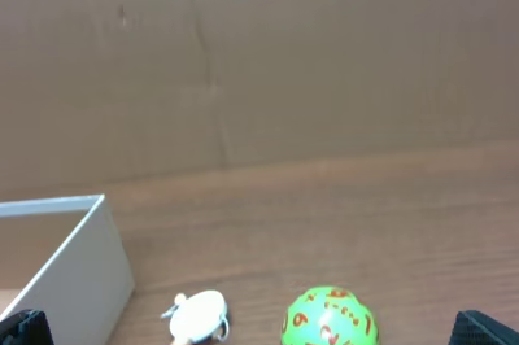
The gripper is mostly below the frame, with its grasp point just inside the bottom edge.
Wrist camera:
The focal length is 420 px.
**Question:** The green numbered ball left of the gripper?
A. Yes
B. No
**Answer:** B.

**Question:** tcp to the green numbered ball along the approach axis, how far
A. 12.4 centimeters
B. 21.0 centimeters
C. 7.3 centimeters
D. 4.3 centimeters
**Answer:** A.

